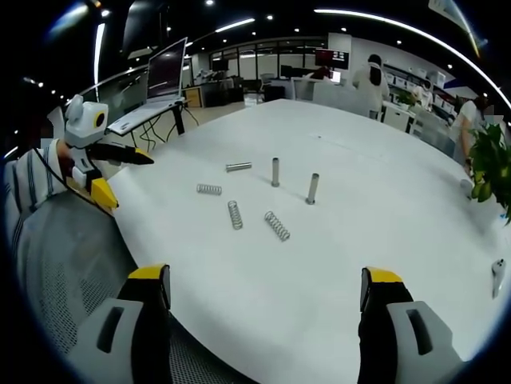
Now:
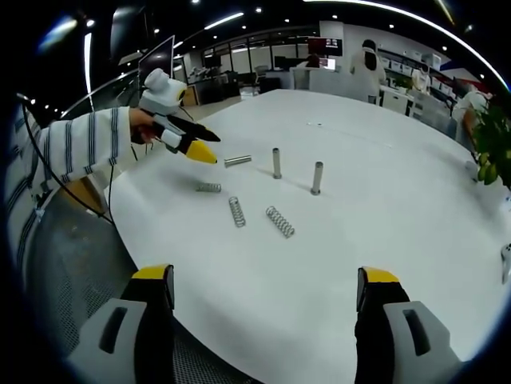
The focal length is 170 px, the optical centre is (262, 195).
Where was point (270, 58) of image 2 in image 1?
[276, 67]
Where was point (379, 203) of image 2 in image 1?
[372, 216]
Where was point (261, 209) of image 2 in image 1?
[260, 213]
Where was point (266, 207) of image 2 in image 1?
[265, 212]
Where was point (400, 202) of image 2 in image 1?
[392, 216]
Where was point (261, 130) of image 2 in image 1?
[263, 138]
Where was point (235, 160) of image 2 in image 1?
[236, 166]
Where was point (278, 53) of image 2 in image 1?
[285, 62]
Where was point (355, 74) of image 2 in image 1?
[359, 88]
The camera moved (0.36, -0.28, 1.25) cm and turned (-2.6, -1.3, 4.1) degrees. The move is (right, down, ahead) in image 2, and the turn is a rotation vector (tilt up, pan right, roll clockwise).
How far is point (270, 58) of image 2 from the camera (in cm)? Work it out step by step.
In image 1: (276, 67)
Lens distortion: too large to triangulate
Depth ≈ 414.6 cm
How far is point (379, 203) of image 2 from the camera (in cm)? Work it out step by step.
In image 1: (372, 216)
Lens distortion: too large to triangulate
Depth ≈ 24.4 cm
